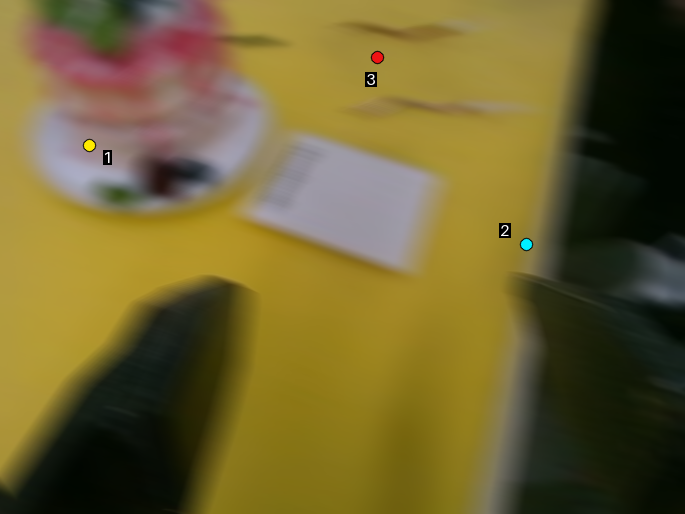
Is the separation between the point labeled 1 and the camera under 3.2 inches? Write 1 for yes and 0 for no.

0

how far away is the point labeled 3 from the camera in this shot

About 13 inches.

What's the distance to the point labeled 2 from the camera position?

Somewhere near 9 inches.

